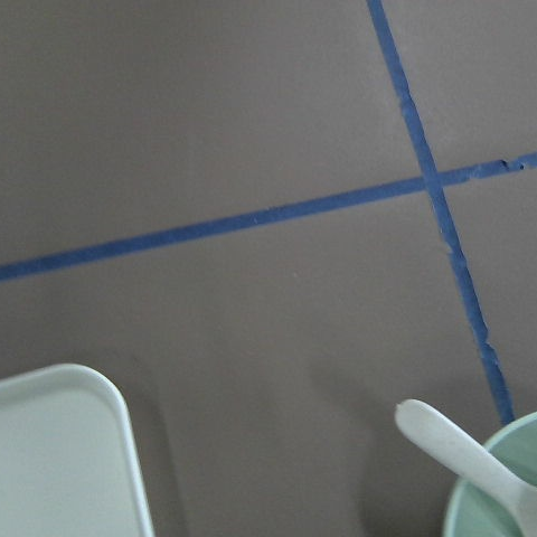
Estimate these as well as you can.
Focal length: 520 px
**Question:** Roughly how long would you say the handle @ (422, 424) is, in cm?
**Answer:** 7.7 cm, roughly.

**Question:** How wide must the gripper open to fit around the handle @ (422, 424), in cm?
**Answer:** Just about 1.8 cm.

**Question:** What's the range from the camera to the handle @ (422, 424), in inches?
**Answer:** 9.7 in or so.

